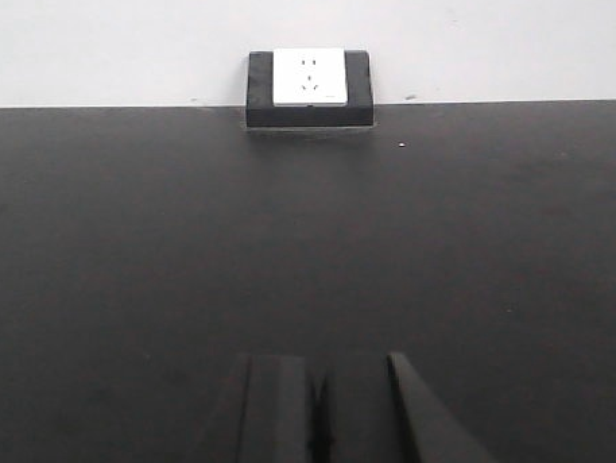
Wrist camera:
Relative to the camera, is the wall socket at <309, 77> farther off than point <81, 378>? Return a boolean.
true

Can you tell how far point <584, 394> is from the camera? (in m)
0.361 m

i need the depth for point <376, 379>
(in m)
0.107 m

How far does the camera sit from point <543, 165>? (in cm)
65.3 cm

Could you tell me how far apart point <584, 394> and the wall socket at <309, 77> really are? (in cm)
51.7 cm

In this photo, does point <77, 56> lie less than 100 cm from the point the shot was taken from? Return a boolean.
true

